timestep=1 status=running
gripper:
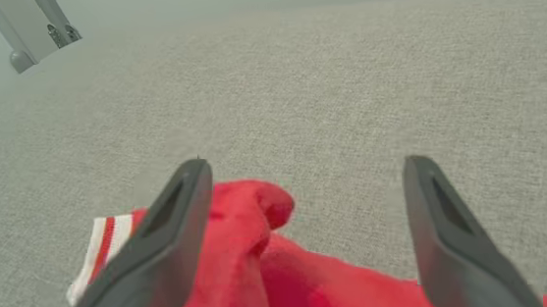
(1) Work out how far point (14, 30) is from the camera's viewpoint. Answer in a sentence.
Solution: Point (14, 30) sits about 109.0 cm away.
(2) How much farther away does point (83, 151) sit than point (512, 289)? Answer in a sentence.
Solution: Point (83, 151) sits 30.0 cm further back.
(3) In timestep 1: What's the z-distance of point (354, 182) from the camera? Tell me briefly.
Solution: Around 24.9 cm.
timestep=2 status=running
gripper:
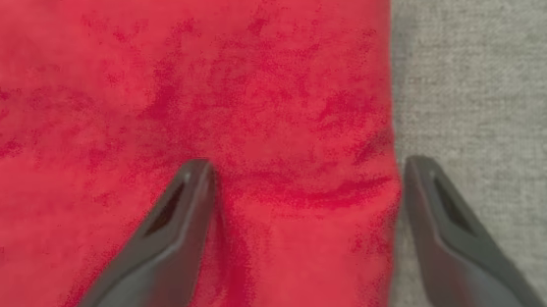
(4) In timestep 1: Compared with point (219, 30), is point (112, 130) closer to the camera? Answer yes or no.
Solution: Yes.
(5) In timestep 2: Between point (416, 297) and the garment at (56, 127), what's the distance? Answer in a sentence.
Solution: They're about 8.3 cm apart.
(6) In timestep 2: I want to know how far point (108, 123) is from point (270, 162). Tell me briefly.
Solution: Looks like 3.7 cm.
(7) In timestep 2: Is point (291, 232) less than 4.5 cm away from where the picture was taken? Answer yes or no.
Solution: No.
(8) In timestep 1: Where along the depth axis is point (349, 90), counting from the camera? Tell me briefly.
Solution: Roughly 31.2 cm.
